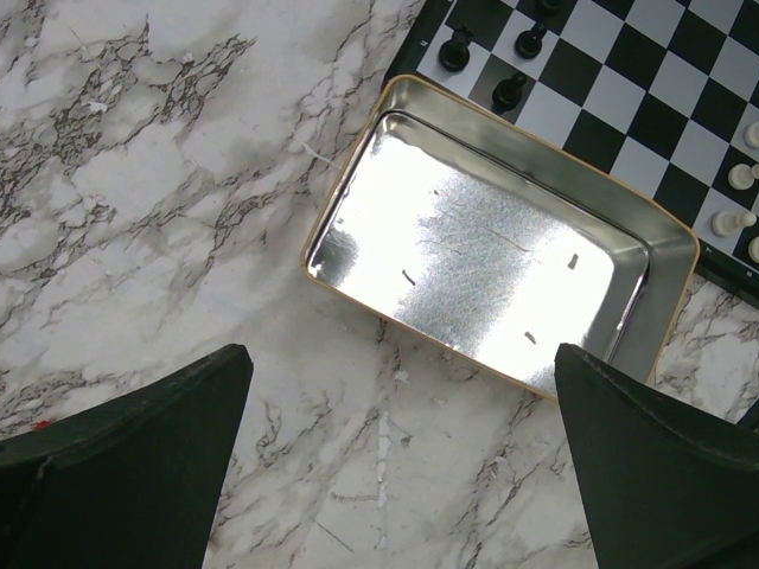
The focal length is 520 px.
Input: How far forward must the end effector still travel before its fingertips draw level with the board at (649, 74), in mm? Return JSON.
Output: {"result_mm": 222}
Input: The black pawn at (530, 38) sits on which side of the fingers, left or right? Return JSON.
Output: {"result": "right"}
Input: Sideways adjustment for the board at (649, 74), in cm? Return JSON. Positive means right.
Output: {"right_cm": 14.7}
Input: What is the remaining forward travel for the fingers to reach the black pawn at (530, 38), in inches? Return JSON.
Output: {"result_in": 8.6}
